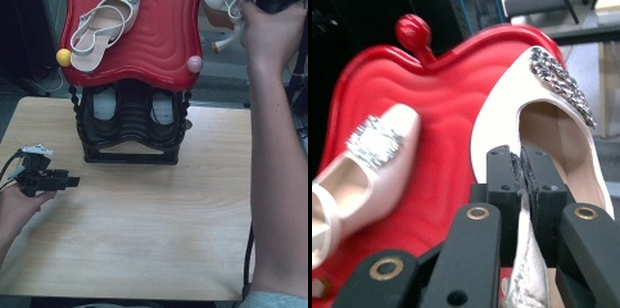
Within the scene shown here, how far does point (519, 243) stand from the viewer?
82 millimetres

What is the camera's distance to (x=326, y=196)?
9.42 inches

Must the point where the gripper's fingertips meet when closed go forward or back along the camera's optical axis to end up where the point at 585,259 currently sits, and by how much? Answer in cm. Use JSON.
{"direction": "back", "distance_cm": 5.4}

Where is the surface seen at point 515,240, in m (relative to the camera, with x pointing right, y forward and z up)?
(0.015, 0.082, -0.026)

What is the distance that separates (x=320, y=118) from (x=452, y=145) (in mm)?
1172

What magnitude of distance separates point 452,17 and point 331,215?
112.1cm

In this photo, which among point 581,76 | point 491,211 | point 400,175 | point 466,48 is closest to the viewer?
point 491,211

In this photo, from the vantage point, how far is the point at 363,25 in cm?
128.3

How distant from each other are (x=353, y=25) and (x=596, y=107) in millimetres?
1470

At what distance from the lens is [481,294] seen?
0.049 m

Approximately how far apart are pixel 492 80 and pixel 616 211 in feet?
4.036

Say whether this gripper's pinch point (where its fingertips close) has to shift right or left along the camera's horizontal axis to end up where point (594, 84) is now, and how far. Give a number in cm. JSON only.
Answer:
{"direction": "right", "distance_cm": 93.1}

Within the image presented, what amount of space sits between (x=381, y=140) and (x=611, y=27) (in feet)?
2.814

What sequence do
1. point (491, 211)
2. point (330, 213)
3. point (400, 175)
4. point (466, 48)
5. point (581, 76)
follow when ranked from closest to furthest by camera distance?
point (491, 211), point (330, 213), point (400, 175), point (466, 48), point (581, 76)

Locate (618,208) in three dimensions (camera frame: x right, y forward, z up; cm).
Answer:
(71.1, 124.0, -25.6)

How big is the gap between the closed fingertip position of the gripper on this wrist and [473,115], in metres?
0.159

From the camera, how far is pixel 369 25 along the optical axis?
127.9 cm

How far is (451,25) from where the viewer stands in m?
1.190

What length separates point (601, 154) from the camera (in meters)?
1.498

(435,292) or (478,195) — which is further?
(478,195)

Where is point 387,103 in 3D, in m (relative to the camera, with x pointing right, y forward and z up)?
(-0.088, 0.326, 0.057)

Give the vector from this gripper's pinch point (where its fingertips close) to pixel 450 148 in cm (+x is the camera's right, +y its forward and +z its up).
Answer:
(-3.4, 16.1, 1.2)

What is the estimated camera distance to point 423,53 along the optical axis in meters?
0.302

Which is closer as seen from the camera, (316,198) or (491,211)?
(491,211)

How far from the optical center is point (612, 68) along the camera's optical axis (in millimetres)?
1301

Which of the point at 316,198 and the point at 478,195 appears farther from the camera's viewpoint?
the point at 316,198

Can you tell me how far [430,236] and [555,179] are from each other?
202 millimetres
